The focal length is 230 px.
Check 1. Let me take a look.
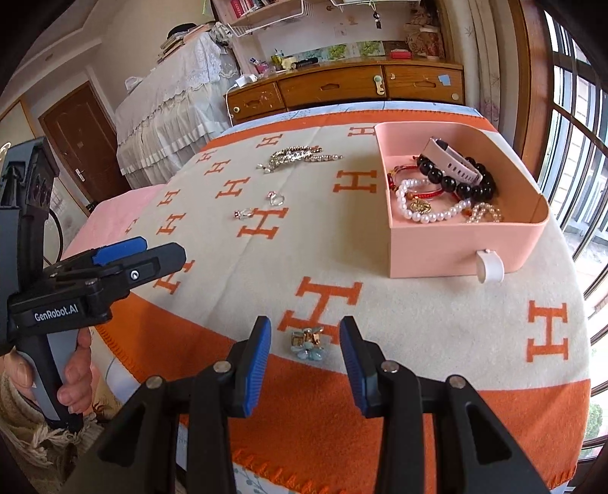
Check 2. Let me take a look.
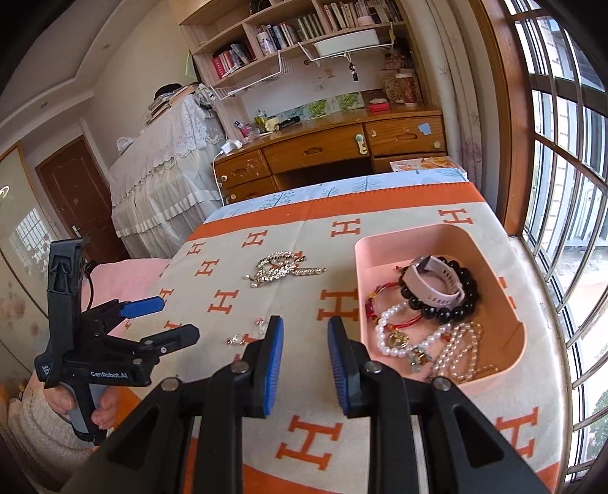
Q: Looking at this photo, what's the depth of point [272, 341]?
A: 0.096 m from the camera.
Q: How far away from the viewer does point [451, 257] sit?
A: It's about 0.234 m away.
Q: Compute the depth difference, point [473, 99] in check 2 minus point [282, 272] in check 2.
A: By about 0.209 m.
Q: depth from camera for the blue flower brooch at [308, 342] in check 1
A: Around 0.139 m.
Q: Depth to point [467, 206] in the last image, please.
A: Somewhere near 0.296 m.
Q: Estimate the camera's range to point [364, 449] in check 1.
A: About 0.093 m.
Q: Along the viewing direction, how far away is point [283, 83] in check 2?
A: Maybe 1.178 m.
